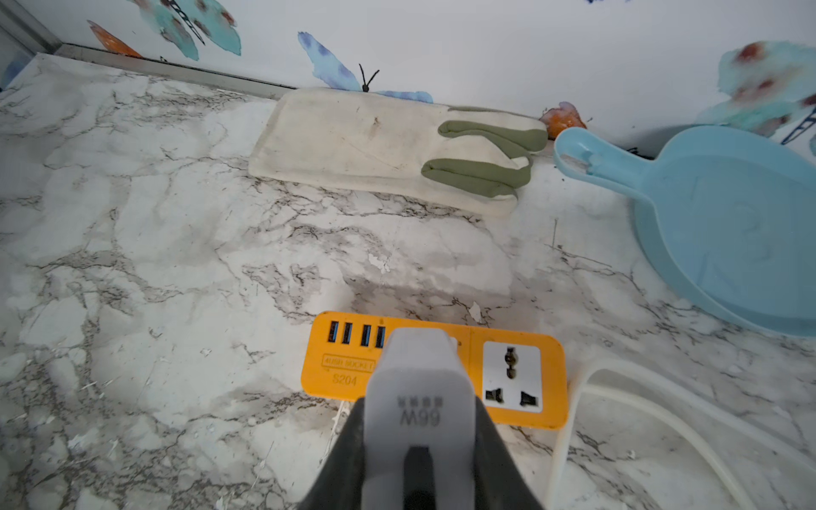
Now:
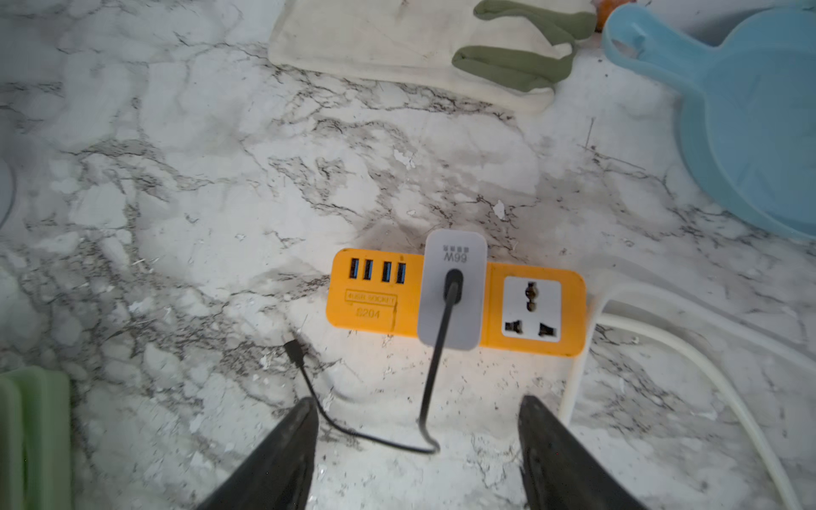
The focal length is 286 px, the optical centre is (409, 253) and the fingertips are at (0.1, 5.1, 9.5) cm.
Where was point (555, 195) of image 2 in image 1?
[529, 295]
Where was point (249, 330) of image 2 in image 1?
[205, 465]
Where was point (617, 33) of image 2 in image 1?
[566, 150]
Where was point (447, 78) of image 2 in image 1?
[417, 187]
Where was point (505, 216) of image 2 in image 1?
[482, 319]
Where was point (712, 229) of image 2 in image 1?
[686, 324]
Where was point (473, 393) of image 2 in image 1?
out of view
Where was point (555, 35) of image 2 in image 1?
[512, 150]
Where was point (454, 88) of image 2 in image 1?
[424, 195]
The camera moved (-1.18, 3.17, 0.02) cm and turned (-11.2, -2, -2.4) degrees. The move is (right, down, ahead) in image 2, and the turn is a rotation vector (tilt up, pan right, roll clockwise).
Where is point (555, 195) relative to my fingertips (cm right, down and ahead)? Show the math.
In image 1: (529, 295)
Lens distortion: small, but non-square pixels can throw off triangulation
Estimated depth ≈ 21.2 cm
Right of the camera ≈ 10.8 cm
Down from the camera ≈ -4.0 cm
Offset = (right, down, depth) - fingertips = (10.8, -4.0, 21.2) - (0.1, 5.1, 9.5) = (10.7, -9.1, 11.7) cm
Would closing now pinch that exact spot? no
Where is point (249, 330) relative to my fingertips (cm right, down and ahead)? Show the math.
In image 1: (205, 465)
Lens distortion: small, but non-square pixels can throw off triangulation
Estimated depth ≈ 21.7 cm
Right of the camera ≈ -12.2 cm
Down from the camera ≈ 5.5 cm
Offset = (right, down, depth) - fingertips = (-12.2, 5.5, 21.7) - (0.1, 5.1, 9.5) = (-12.3, 0.4, 12.2) cm
Would closing now pinch that exact spot? no
